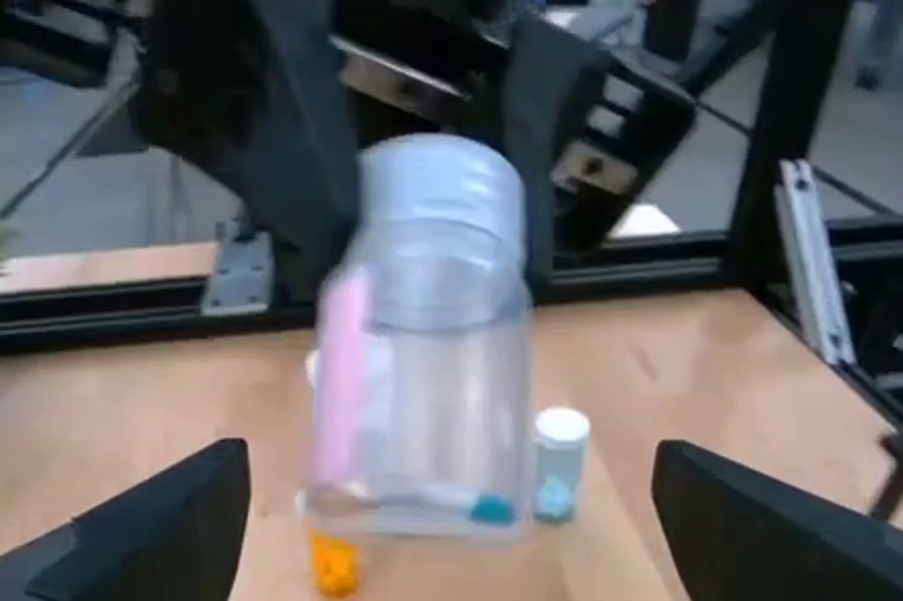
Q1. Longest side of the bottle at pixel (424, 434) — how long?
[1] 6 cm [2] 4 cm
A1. 1

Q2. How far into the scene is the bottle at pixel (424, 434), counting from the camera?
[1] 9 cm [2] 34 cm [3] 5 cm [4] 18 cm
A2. 1

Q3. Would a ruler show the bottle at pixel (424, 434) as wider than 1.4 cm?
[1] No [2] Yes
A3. 2

